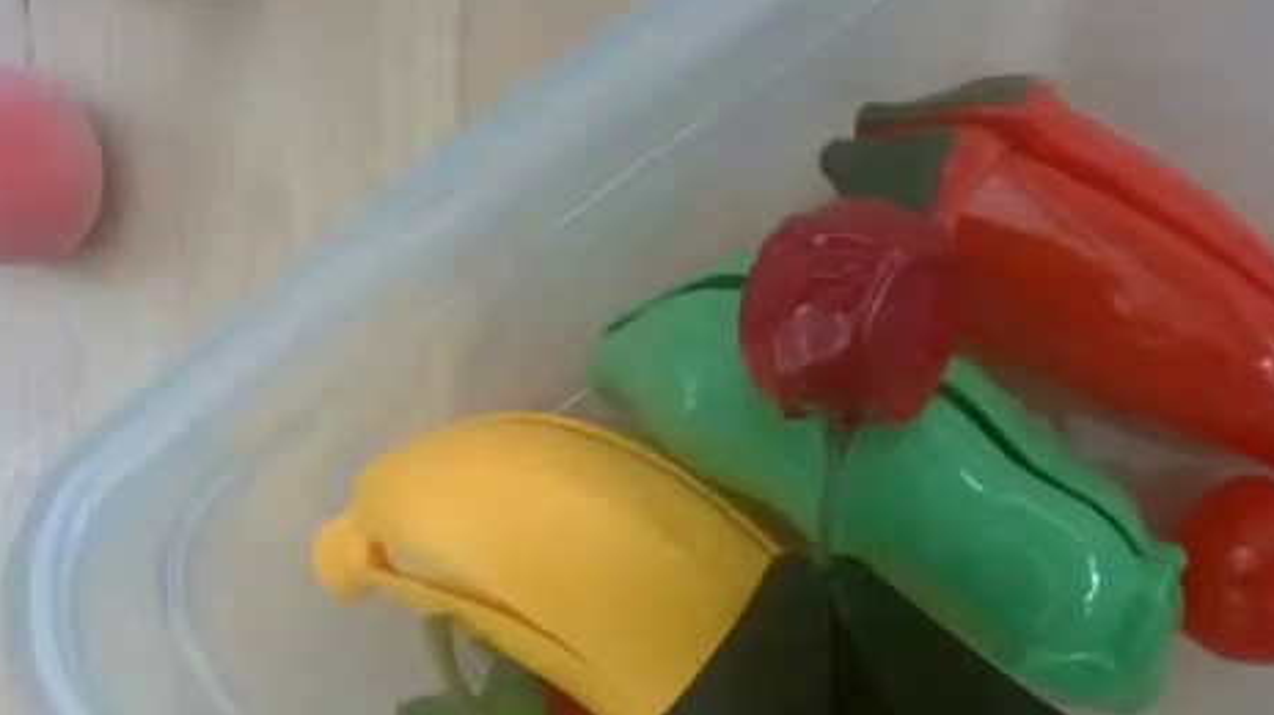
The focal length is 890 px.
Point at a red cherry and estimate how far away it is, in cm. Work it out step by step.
Location: (848, 295)
Opposite edges: (844, 422), (854, 199)
Size in the image = √((854 − 844)² + (422 − 199)²) = 223 px
Actual size ≈ 2.5 cm
Depth = focal length × actual size ÷ size in the image = 890 × 2.5 ÷ 223 = 10.0 cm
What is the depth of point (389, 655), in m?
0.15
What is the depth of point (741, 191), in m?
0.14
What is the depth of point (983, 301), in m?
0.11
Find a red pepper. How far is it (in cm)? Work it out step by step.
Location: (1132, 301)
Opposite edges: (1041, 376), (1174, 177)
Size in the image = √((1174 − 1041)² + (376 − 177)²) = 239 px
Actual size ≈ 2.9 cm
Depth = focal length × actual size ÷ size in the image = 890 × 2.9 ÷ 239 = 10.8 cm
